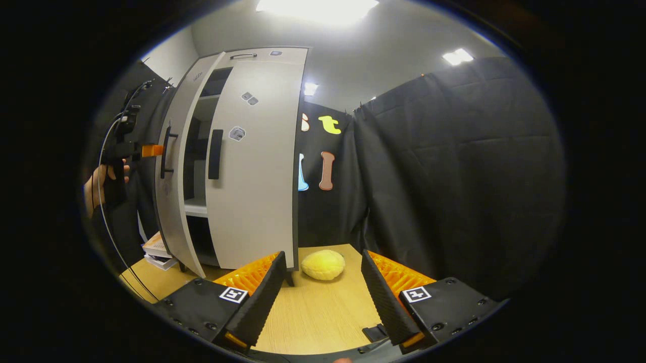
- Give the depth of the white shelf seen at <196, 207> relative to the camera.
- Maybe 471 mm.
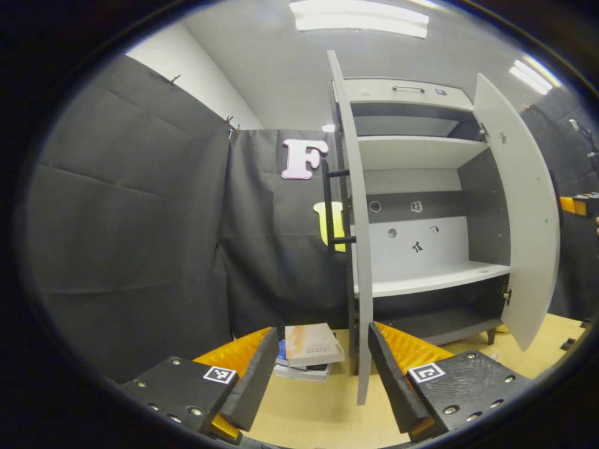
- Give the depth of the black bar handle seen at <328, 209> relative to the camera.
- Maybe 279 mm.
